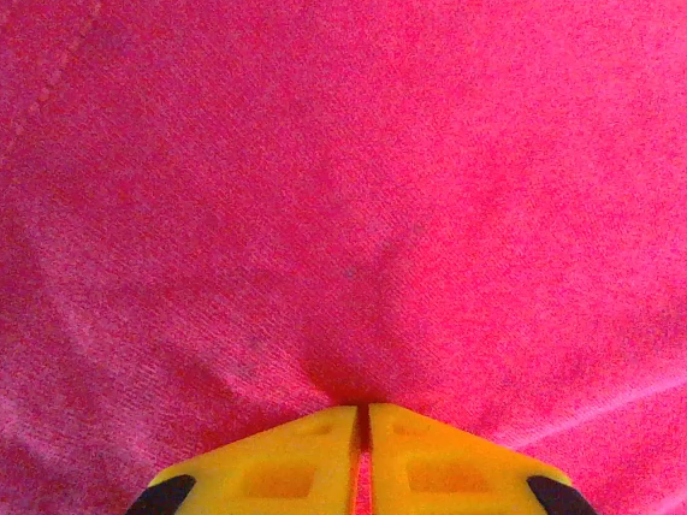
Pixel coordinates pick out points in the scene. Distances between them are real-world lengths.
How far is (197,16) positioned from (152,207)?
27 millimetres

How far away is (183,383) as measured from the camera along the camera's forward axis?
2.99 inches

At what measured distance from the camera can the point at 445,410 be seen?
90 millimetres

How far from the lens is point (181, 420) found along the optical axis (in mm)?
78

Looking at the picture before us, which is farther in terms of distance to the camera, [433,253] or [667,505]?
[667,505]

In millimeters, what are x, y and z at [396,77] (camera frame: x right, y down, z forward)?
(8, -28, 74)

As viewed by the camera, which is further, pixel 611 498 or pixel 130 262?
pixel 611 498

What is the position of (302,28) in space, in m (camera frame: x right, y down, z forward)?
(-0.006, -0.033, 0.068)

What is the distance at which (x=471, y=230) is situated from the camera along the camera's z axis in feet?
0.268

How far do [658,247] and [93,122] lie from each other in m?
0.101

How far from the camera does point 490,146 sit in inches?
3.27

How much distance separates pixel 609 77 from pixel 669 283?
1.68 inches

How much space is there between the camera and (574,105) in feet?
0.282

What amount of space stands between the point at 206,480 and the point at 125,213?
0.038 metres

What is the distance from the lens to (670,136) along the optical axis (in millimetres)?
92

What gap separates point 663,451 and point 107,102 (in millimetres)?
126

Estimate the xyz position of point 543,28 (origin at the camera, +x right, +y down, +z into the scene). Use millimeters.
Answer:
(34, -39, 79)

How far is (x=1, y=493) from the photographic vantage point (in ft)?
0.228

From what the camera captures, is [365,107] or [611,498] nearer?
[365,107]

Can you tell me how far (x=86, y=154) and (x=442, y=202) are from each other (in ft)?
0.177

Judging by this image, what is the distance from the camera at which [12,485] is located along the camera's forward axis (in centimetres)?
7.0
